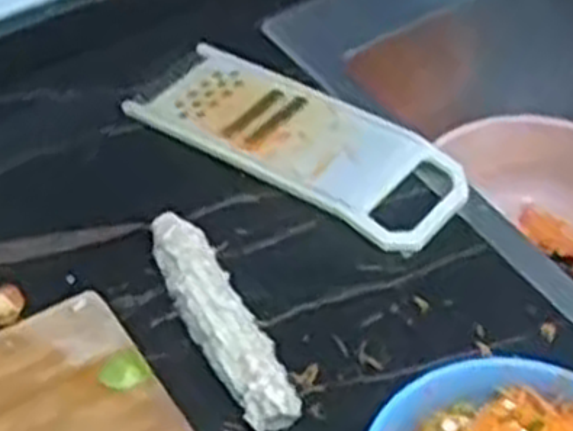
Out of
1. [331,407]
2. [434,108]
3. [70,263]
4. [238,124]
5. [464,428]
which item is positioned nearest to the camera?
[464,428]

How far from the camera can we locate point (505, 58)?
3.976 feet

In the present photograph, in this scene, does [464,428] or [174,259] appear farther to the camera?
[174,259]

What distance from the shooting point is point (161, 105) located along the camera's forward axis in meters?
0.794

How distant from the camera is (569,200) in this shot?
38.59 inches

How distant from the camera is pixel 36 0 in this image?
2.695 feet

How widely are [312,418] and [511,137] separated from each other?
1.425 feet

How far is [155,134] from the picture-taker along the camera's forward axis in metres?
0.791

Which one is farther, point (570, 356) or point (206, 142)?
point (206, 142)

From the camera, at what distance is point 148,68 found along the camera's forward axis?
32.80 inches

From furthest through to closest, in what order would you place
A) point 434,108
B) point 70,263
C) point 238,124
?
point 434,108, point 238,124, point 70,263

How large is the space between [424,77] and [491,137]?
0.081m

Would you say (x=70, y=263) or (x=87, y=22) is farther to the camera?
(x=87, y=22)

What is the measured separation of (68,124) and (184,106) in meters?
0.085

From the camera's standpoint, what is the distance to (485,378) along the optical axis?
1.914 feet

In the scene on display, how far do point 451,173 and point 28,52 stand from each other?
1.012 ft

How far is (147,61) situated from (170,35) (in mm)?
30

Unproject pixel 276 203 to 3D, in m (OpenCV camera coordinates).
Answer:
(-0.007, -0.007, 0.732)

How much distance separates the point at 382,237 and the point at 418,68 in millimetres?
324

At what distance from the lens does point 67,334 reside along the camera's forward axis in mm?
639

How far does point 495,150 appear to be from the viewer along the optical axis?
3.234 feet

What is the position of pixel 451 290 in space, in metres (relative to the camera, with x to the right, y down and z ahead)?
(0.100, 0.046, 0.681)

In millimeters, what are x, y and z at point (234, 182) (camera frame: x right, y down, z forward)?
(-35, -22, 752)
